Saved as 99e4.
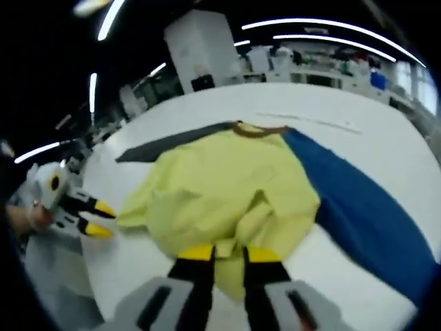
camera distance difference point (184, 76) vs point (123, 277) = 227 centimetres
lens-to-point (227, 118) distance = 41 centimetres
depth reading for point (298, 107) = 37 centimetres
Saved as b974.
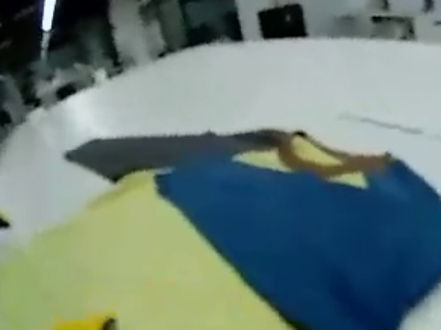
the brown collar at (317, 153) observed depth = 32 centimetres
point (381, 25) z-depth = 250 centimetres
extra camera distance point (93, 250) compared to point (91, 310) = 7 centimetres
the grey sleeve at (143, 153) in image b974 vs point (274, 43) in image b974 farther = Point (274, 43) in image b974
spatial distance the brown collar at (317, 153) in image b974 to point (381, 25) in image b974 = 289 centimetres
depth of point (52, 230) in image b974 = 35 centimetres
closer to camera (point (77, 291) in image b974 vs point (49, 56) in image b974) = Point (77, 291) in image b974
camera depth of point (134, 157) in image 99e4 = 39 centimetres
